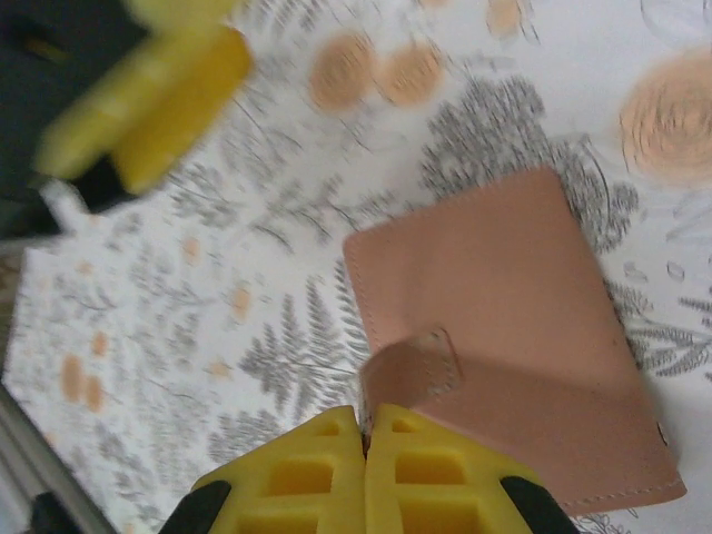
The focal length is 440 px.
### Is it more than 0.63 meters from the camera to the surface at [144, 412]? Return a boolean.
false

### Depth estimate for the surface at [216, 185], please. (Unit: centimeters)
26.3 centimeters

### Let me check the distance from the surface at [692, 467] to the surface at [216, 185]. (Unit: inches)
10.0 inches

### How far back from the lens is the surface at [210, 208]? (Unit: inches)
10.4 inches

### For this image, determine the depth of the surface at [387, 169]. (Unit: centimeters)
19.4 centimeters

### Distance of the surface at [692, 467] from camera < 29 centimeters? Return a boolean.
true

